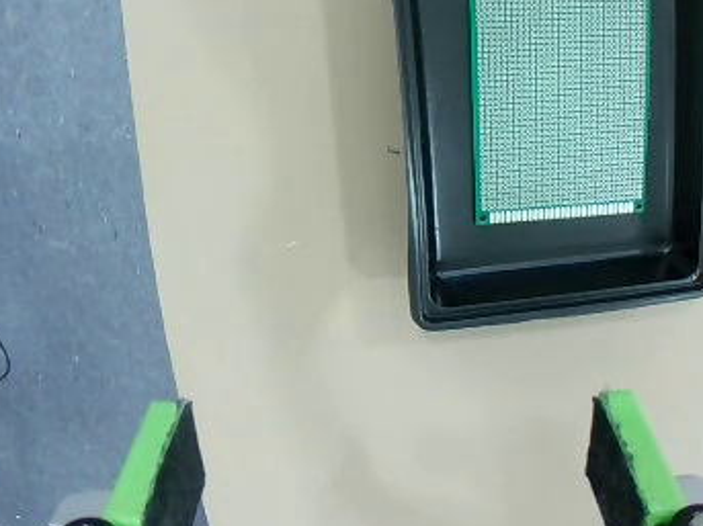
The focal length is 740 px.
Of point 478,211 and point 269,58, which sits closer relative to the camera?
point 269,58

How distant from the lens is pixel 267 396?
1.208 feet

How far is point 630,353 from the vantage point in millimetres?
356

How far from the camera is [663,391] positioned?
14.44 inches

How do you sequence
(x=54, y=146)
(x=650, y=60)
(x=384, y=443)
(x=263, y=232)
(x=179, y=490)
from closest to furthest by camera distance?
(x=179, y=490), (x=650, y=60), (x=263, y=232), (x=384, y=443), (x=54, y=146)

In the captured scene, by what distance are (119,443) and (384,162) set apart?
1350 mm

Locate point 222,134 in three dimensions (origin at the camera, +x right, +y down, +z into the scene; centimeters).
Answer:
(-5.6, -5.5, 31.4)

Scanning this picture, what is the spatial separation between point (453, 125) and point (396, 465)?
185mm

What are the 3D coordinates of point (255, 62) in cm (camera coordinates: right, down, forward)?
(-4.1, -8.4, 30.1)

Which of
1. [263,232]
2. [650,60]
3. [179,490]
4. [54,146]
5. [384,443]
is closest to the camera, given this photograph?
[179,490]

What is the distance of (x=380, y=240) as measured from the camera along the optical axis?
0.333 meters

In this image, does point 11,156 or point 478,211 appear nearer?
point 478,211

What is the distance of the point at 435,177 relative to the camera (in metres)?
0.317

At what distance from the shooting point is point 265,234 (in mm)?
333

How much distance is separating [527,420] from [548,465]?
1.39 inches

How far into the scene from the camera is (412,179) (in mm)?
284

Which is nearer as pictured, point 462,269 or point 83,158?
point 462,269

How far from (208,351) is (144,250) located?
0.993m

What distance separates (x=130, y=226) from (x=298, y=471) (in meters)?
0.983

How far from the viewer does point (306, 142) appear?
315 millimetres

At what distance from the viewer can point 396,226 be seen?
330 mm

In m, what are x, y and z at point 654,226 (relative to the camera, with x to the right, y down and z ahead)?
(0.141, -0.015, 0.325)

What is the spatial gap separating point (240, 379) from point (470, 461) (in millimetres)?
129
